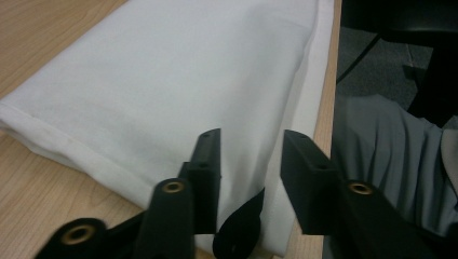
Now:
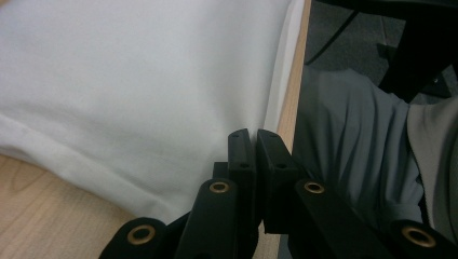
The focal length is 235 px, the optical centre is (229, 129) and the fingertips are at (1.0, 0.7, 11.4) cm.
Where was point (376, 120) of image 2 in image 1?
[408, 145]
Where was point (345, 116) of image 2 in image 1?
[374, 140]
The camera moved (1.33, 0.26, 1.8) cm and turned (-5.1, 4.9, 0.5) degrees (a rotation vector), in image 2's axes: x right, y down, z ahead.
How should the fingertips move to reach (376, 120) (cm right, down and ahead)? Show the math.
Same point in image 1: (408, 145)
Lens distortion: small
Without the rotation = (408, 145) rotated by (5.1, -4.9, -0.5) degrees = (378, 122)
Disparity in x = 378 − 376 = 2 px, too small to triangulate
Depth by eye ≈ 30.1 cm
Right of the camera ≈ 19.0 cm
Down from the camera ≈ -1.2 cm
From the fingertips = (right, down, depth) − fingertips = (19.0, -1.2, 30.1) − (1.0, 0.7, 11.4) = (18.0, -1.9, 18.7) cm
Between the fingers? no
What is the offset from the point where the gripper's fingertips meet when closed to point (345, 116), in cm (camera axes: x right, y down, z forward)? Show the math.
Same point in image 1: (374, 140)
Lens distortion: small
Without the rotation = (374, 140) rotated by (5.1, -4.9, -0.5) degrees = (348, 118)
Disparity in x = 348 − 345 = 3 px, too small to triangulate
Depth by eye ≈ 29.9 cm
Right of the camera ≈ 14.8 cm
Down from the camera ≈ -1.8 cm
From the fingertips = (right, down, depth) − fingertips = (14.8, -1.8, 29.9) − (1.0, 0.7, 11.4) = (13.8, -2.5, 18.5) cm
Between the fingers? no
